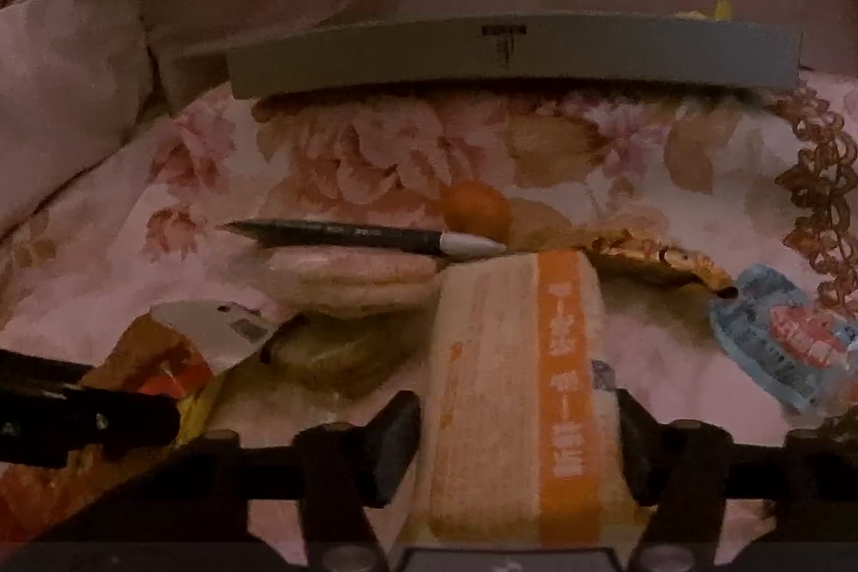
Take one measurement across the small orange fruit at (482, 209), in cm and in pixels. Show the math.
True size ≈ 3.9 cm
Endpoints: (440, 200), (512, 217)
Size in the image = sqrt((512 - 440)^2 + (217 - 200)^2) = 74 px
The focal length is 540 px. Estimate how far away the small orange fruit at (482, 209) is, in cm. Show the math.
Distance from the camera = focal length * true size / size in the image = 540 * 3.9 / 74 = 28.5 cm
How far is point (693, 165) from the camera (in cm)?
28.0
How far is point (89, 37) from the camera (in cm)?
32.3
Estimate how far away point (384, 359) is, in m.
0.210
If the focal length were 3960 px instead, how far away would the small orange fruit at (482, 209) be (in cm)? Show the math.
Distance from the camera = focal length * true size / size in the image = 3960 * 3.9 / 74 = 208.7 cm
